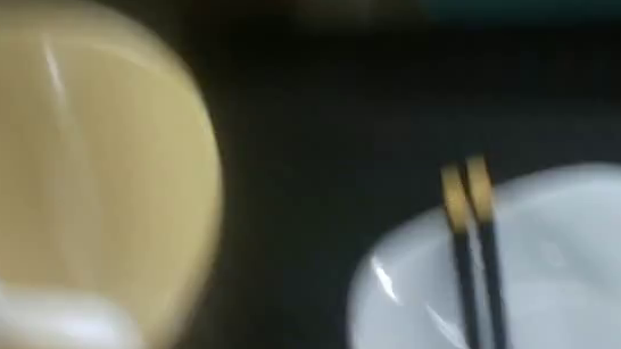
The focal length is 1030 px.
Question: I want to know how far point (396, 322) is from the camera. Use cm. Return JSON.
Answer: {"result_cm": 34.7}

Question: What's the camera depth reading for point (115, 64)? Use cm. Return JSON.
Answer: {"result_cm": 38.5}

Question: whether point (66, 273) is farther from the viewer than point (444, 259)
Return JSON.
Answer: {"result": true}

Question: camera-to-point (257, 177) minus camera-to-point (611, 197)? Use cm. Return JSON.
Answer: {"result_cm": 8.7}

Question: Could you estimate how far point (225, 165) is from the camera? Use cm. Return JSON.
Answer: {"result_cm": 44.4}

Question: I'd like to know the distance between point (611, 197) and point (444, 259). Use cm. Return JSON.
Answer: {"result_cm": 6.2}

